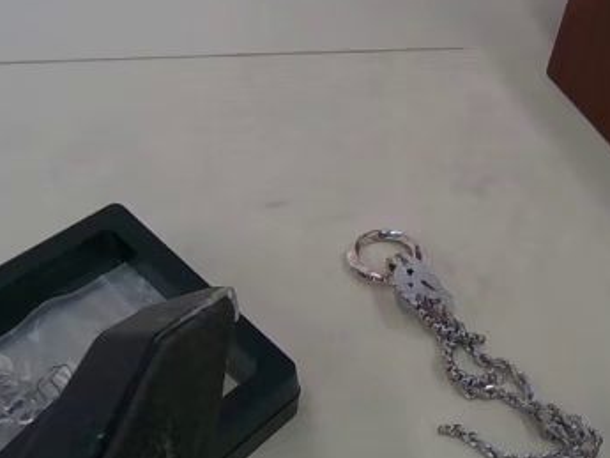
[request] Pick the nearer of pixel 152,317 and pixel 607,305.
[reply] pixel 152,317
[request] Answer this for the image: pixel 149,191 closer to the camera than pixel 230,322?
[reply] No.
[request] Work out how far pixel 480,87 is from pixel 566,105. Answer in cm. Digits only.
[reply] 3.2
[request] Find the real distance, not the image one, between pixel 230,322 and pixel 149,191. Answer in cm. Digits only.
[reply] 11.8
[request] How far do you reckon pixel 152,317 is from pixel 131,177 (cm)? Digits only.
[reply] 13.7
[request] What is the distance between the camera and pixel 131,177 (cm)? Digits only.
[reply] 21.9
